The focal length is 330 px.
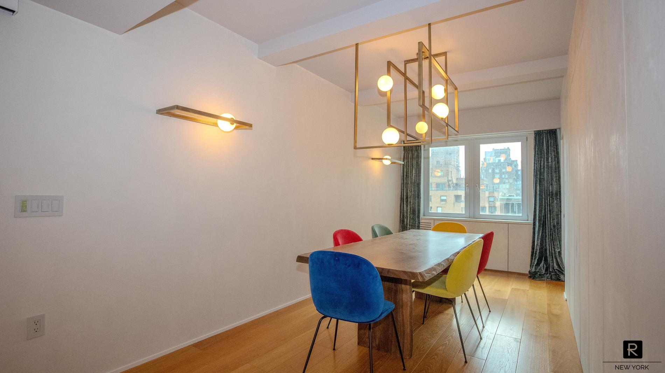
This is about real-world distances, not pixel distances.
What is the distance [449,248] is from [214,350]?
2097mm

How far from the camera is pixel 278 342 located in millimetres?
2771

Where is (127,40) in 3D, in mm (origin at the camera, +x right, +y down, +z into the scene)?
(-1454, -1034, 2350)

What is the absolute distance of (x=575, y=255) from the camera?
8.98 feet

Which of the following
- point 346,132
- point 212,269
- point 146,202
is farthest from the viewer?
point 346,132

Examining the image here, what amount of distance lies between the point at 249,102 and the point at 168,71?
836 mm

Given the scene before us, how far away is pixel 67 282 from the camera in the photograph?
2.05m

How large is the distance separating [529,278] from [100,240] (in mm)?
5463

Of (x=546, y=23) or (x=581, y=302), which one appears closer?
(x=581, y=302)

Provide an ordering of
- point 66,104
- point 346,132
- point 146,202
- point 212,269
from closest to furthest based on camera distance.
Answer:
point 66,104
point 146,202
point 212,269
point 346,132

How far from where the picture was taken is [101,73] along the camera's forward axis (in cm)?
222

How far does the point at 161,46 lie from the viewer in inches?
101

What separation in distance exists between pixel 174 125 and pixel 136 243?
37.1 inches

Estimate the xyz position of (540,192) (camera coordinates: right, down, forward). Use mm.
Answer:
(3256, 91, 5191)

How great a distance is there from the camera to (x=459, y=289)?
2.46 m

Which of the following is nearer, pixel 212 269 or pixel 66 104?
pixel 66 104

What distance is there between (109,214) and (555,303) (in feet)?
14.9

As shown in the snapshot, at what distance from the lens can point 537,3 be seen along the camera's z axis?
102 inches

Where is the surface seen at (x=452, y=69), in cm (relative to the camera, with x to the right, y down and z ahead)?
(144, -141, 399)

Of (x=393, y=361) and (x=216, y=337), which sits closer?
(x=393, y=361)

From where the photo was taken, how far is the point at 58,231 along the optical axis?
2029 mm

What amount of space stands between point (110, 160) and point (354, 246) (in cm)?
192

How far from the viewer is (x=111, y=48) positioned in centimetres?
227
